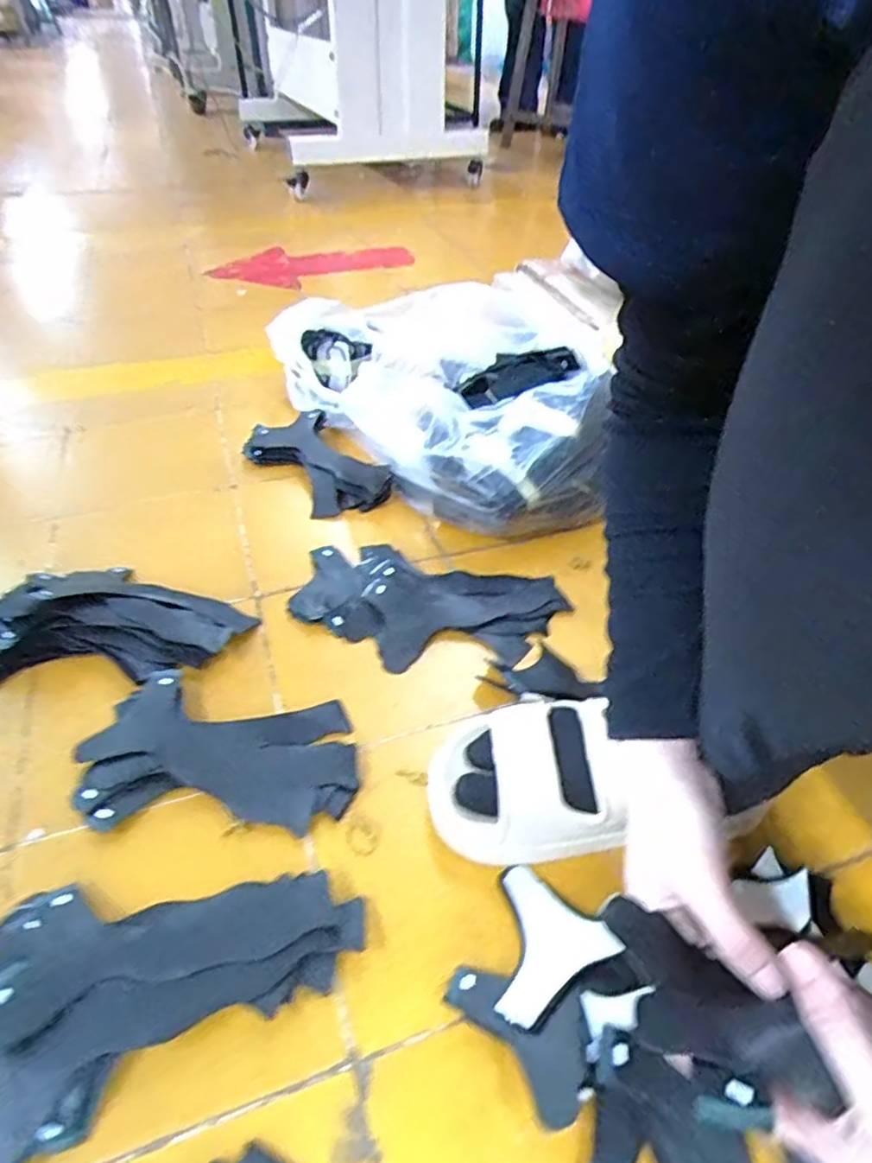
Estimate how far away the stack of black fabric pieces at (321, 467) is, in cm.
78.0
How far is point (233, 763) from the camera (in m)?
0.488
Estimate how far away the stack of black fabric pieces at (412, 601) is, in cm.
61.5
